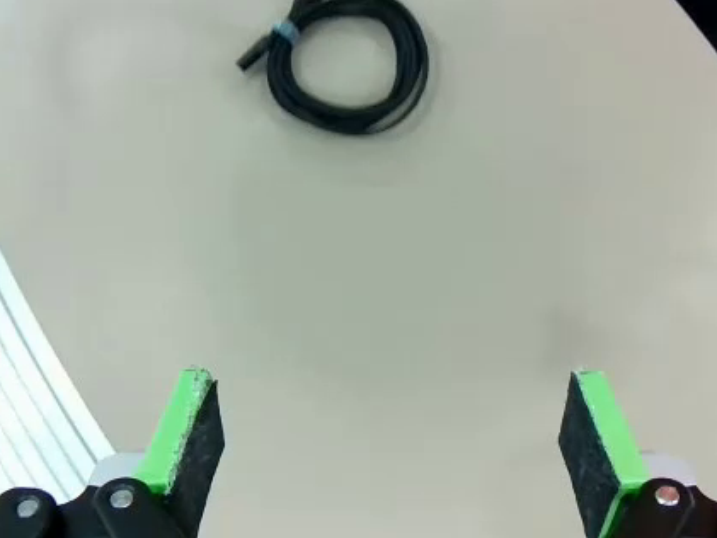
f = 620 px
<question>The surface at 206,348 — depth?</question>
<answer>It's 0.462 meters away.</answer>
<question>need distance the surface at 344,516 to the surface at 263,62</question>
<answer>roughly 0.359 meters</answer>
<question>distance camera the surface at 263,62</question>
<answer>It's roughly 0.472 meters from the lens.</answer>
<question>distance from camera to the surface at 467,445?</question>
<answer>About 0.450 meters from the camera.</answer>
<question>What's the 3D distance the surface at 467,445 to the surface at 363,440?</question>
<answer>Best guess: 0.077 meters.</answer>
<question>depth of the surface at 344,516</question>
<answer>I'd say 0.451 meters.</answer>
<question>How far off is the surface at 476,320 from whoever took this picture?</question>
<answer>Its depth is about 0.454 meters.</answer>
